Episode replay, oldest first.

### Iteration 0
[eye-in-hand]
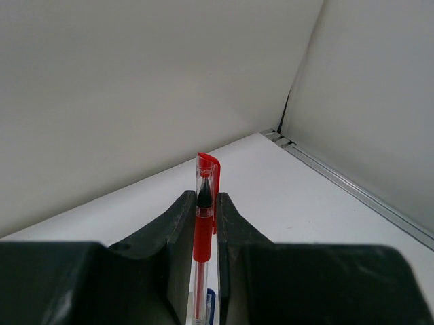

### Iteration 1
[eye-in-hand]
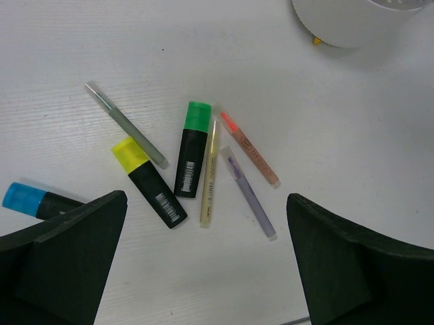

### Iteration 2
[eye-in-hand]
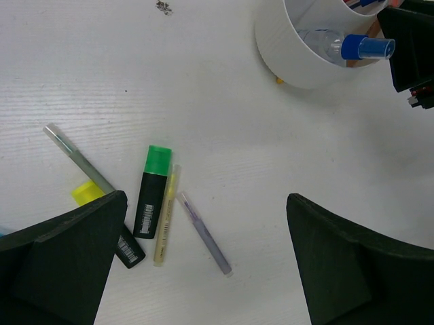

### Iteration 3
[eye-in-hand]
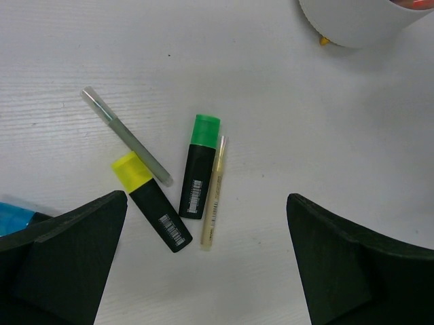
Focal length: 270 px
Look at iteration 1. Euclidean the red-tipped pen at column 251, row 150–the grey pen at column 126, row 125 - 0.14 metres
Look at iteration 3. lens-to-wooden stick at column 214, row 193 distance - 0.27 metres
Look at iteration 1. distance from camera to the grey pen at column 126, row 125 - 0.28 metres
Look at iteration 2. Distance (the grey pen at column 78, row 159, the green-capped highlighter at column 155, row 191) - 0.09 metres
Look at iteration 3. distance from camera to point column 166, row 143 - 0.27 metres
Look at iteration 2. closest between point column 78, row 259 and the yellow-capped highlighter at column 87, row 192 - point column 78, row 259
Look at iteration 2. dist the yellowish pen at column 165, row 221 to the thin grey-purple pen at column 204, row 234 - 0.05 metres
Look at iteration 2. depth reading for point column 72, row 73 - 0.30 metres
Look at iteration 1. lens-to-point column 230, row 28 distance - 0.32 metres
